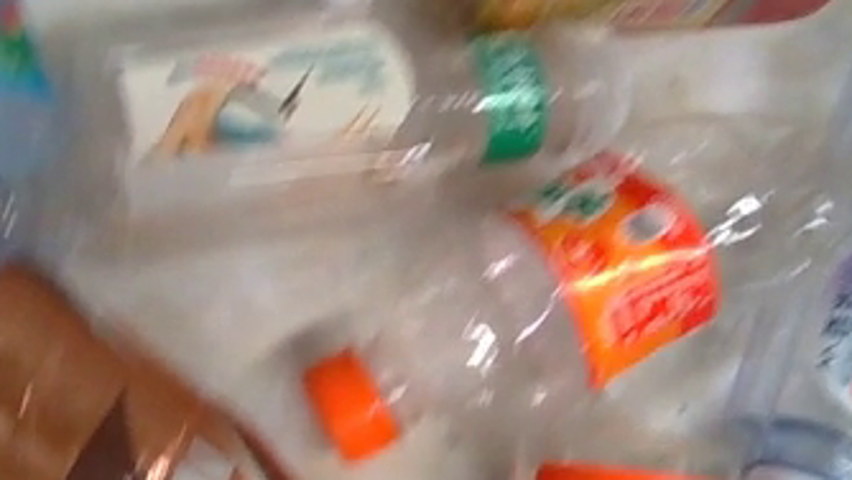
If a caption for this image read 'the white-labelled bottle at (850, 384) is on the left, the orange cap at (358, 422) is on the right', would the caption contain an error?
yes
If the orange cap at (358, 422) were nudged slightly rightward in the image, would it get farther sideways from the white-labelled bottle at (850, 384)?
no
